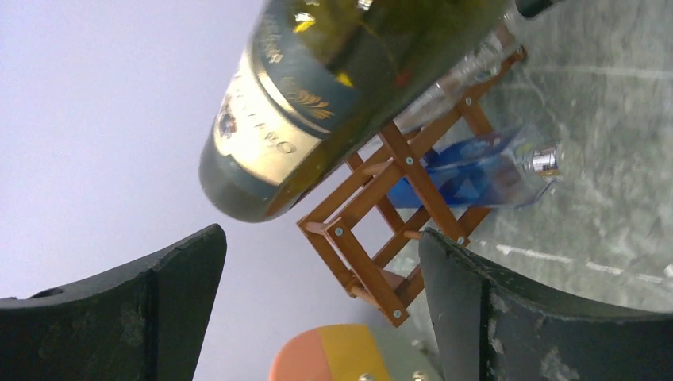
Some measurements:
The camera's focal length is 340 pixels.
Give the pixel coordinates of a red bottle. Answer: The camera can't see the red bottle from here.
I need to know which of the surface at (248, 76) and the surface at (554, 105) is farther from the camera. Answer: The surface at (554, 105)
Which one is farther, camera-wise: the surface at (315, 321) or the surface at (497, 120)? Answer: The surface at (315, 321)
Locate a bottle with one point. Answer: (317, 103)
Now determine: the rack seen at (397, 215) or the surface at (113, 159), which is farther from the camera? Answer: The surface at (113, 159)
